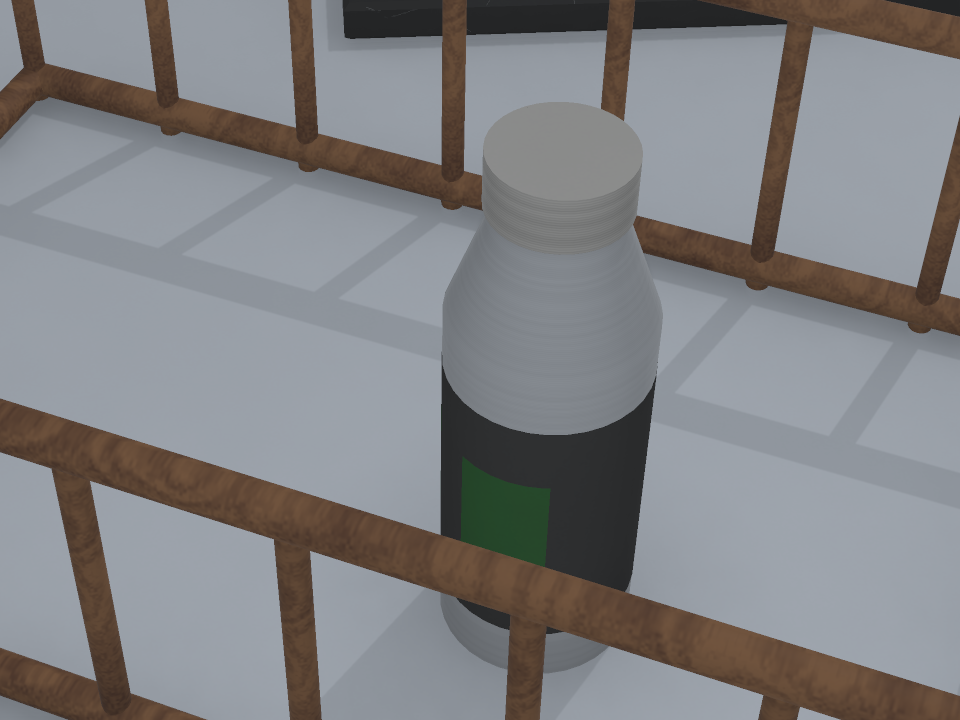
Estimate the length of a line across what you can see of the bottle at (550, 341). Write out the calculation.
Physical size ≈ 4.3 cm
Opposite edges: (442, 329), (658, 354)
Size in the image = √((658 - 442)² + (354 - 329)²) = 217 px
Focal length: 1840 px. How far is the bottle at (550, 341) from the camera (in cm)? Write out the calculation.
Depth = focal length · physical size / size in the image = 1840 · 4.3 / 217 = 36.5 cm
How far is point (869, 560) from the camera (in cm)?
44.9
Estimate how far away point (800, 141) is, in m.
0.57
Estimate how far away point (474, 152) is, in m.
0.56
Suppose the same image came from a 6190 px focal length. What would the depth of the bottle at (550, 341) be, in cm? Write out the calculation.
Depth = focal length · physical size / size in the image = 6190 · 4.3 / 217 = 122.7 cm
